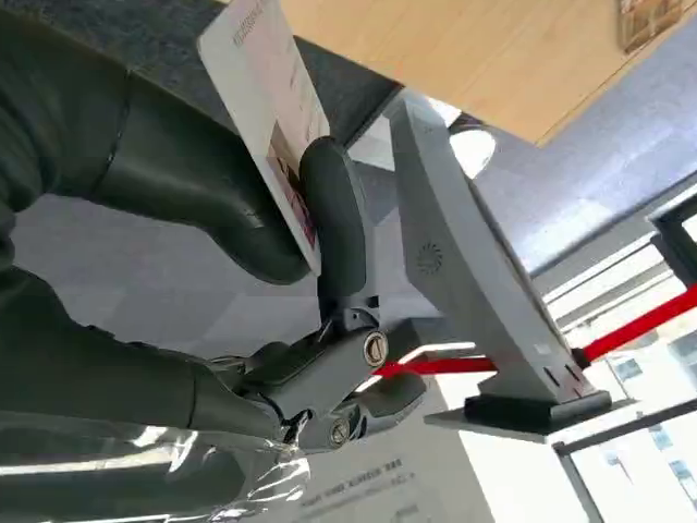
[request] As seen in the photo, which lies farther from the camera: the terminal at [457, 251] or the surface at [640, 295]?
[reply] The surface at [640, 295].
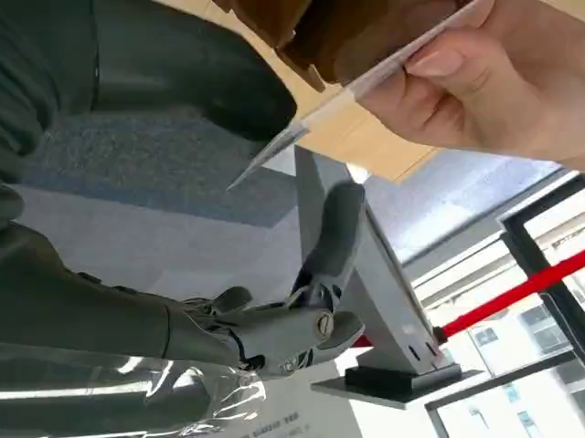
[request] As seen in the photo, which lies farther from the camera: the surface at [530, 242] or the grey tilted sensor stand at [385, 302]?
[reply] The surface at [530, 242].
